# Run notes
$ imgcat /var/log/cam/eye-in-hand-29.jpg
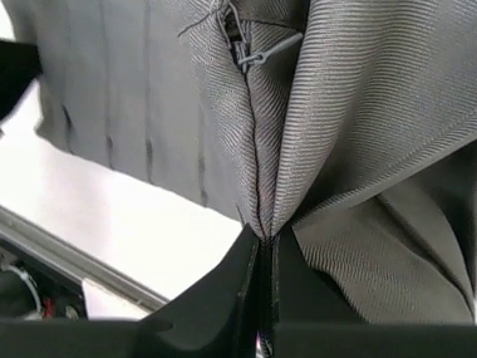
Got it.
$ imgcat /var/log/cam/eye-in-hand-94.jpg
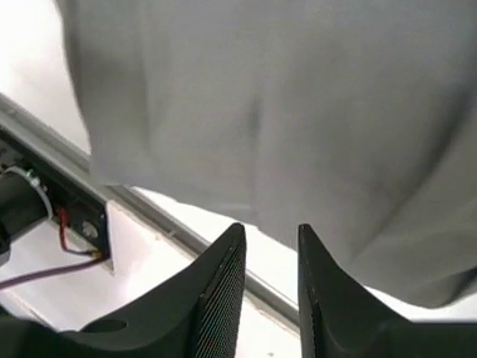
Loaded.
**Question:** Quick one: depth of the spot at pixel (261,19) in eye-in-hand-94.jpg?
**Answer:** 225 millimeters, roughly.

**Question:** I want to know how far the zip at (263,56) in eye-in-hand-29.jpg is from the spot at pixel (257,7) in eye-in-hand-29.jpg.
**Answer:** approx 13 millimeters

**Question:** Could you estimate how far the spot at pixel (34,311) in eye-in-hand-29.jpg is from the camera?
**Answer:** Somewhere near 583 millimeters.

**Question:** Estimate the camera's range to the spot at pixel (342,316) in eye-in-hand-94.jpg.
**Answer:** Looks like 82 millimeters.

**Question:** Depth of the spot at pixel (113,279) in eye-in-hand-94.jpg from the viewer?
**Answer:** The depth is 557 millimeters.

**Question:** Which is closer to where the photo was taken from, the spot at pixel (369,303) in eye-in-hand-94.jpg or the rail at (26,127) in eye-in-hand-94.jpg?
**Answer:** The spot at pixel (369,303) in eye-in-hand-94.jpg, it seems.

